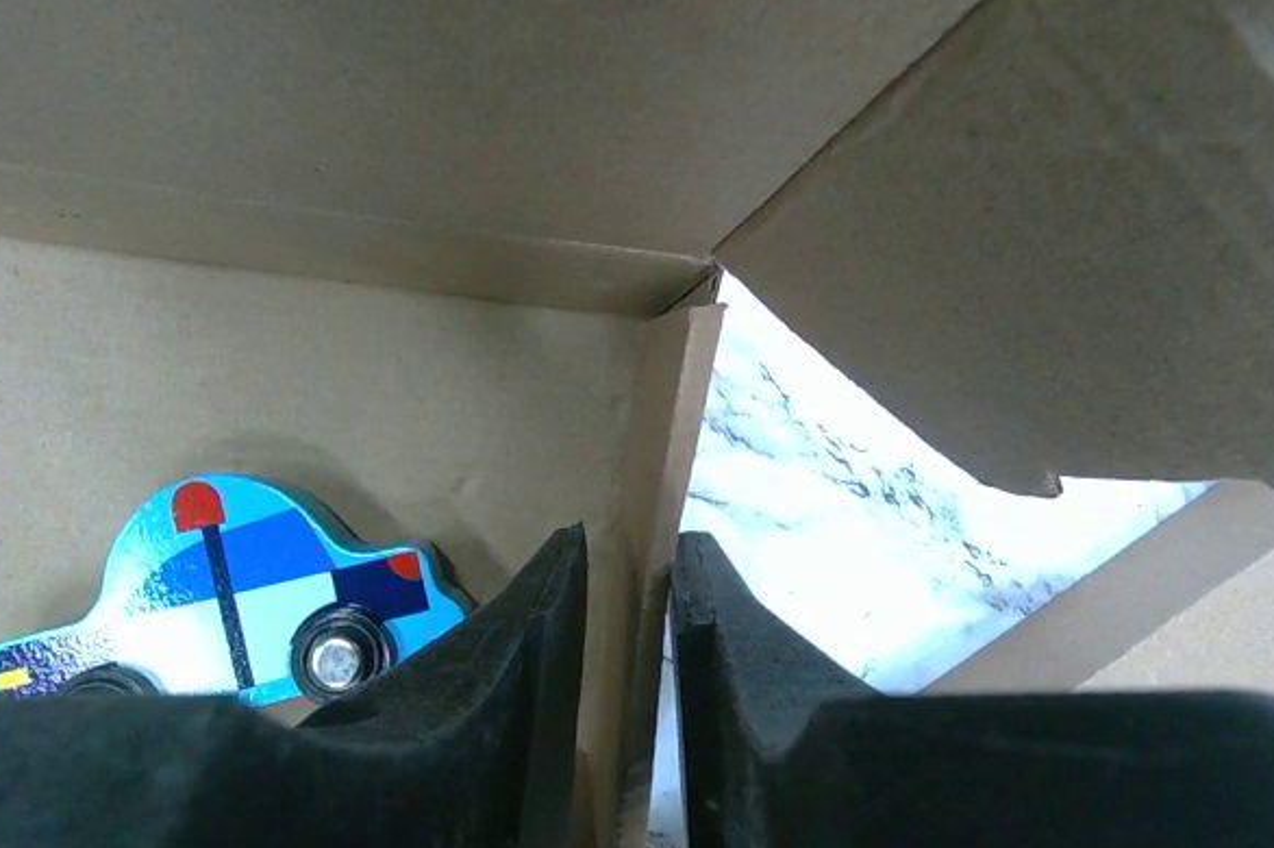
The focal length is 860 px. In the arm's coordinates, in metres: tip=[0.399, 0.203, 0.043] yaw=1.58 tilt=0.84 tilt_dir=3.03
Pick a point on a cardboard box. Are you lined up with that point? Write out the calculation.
Cardboard box: at (1022, 157)
Where the gripper would land if it went straight down: (628, 543)
Error right in the image ≈ 0.028 m
Error up in the image ≈ 0.047 m
Image right, in the arm's axes = (cos(yaw), sin(yaw)) = (cos(1.58), sin(1.58)) = (-0.009, 1.000)
Image up, in the arm's axes = (-sin(yaw), cos(yaw)) = (-1.000, -0.009)
Move = error right · image right + error up · image up = 0.028 · (-0.009, 1.000) + 0.047 · (-1.000, -0.009) = (-0.047, 0.028) m
Goal = tip + move = (0.399, 0.203) + (-0.047, 0.028) = (0.352, 0.231) m
Length of the move = √((-0.047)² + 0.028²) = 0.055 m
Lined up (within 0.02 m)? 0.055 ≥ 0.02, so no
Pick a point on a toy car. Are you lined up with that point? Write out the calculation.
Toy car: at (240, 588)
Where the gripper would land if it went straight down: (628, 543)
Error right in the image ≈ -0.065 m
Error up in the image ≈ -0.006 m
Image right, in the arm's axes = (cos(yaw), sin(yaw)) = (cos(1.58), sin(1.58)) = (-0.009, 1.000)
Image up, in the arm's axes = (-sin(yaw), cos(yaw)) = (-1.000, -0.009)
Move = error right · image right + error up · image up = -0.065 · (-0.009, 1.000) + (-0.006) · (-1.000, -0.009) = (0.007, -0.065) m
Goal = tip + move = (0.399, 0.203) + (0.007, -0.065) = (0.406, 0.138) m
Length of the move = √(0.007² + (-0.065)²) = 0.065 m
Lined up (within 0.02 m)? 0.065 ≥ 0.02, so no
